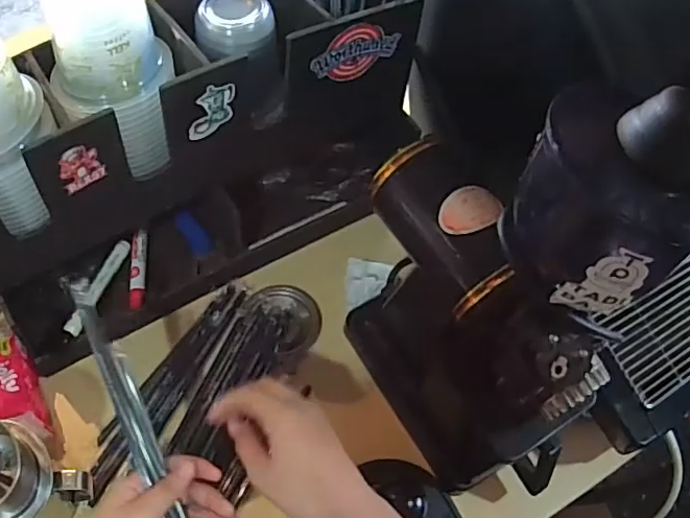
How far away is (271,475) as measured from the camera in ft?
1.35

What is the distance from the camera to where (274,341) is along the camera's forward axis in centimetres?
56.8

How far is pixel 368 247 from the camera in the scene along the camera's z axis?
649 millimetres

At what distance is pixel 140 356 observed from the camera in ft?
1.84

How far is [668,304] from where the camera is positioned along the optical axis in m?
0.55

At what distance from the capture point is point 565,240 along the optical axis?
0.33 m

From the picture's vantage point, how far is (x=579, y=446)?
54.9cm

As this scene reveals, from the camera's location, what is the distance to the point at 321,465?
416 mm
